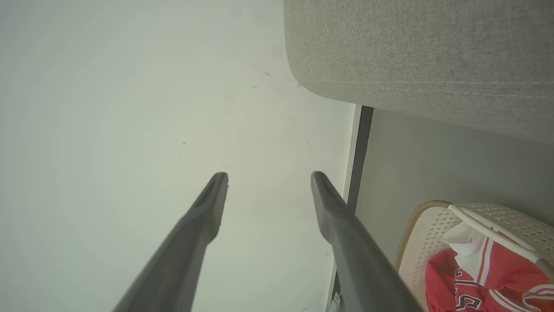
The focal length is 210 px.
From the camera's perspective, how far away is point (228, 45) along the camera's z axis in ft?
1.737

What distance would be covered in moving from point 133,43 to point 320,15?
480mm

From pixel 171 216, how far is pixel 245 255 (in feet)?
1.072

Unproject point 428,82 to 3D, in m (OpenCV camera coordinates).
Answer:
(0.110, -0.064, 0.148)

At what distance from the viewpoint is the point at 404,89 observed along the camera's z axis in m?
0.176

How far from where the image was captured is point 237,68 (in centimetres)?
55.5

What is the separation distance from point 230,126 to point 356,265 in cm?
59.6

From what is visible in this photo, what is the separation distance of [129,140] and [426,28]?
2.208ft

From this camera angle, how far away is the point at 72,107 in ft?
1.703

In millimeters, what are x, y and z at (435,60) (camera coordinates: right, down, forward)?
(103, -71, 132)

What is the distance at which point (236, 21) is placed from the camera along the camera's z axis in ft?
1.674

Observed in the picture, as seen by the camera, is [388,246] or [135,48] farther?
[388,246]

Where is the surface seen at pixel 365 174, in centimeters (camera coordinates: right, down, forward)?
(32.8, 1.0, 77.7)

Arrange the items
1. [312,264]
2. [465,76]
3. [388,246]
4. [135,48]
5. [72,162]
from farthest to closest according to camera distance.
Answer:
[312,264], [388,246], [72,162], [135,48], [465,76]

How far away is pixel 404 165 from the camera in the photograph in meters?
0.596

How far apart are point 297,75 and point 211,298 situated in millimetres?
961

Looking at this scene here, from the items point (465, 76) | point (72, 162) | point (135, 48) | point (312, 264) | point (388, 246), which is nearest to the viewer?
point (465, 76)

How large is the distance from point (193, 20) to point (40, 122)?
1.541ft

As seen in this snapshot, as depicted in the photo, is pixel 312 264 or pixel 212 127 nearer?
pixel 212 127

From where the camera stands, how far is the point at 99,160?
587 mm

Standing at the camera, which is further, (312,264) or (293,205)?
(312,264)

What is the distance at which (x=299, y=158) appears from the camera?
704 mm

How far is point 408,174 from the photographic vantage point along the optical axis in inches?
23.00
